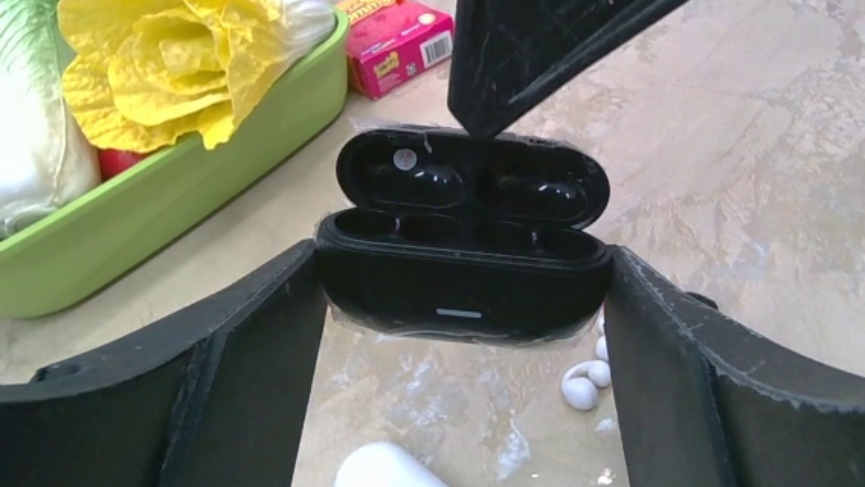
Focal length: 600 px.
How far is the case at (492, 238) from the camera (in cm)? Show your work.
Real size ≈ 6.4 cm
Endpoints: (322, 221), (609, 250)
Apparent size = √((609 − 322)² + (250 − 221)²) = 288 px
Depth = focal length × real size ÷ apparent size = 600 × 6.4 ÷ 288 = 13.3 cm
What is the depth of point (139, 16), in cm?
37.3
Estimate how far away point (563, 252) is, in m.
0.134
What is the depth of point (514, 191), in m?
0.139
